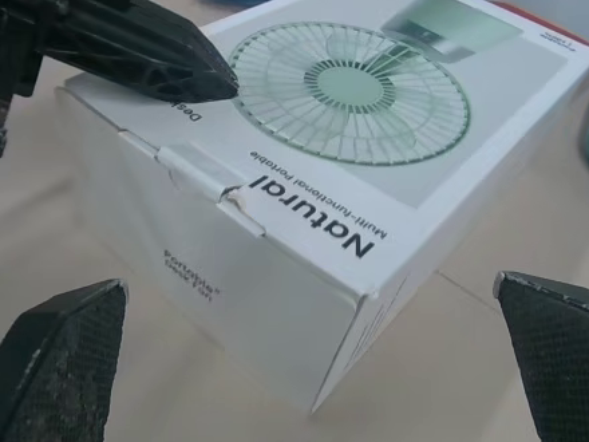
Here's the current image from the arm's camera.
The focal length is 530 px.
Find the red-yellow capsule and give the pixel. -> not in the image
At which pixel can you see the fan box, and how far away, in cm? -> <374, 210>, 18.2 centimetres
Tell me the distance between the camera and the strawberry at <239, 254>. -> not in this picture
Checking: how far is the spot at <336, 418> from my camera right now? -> 22.1 centimetres
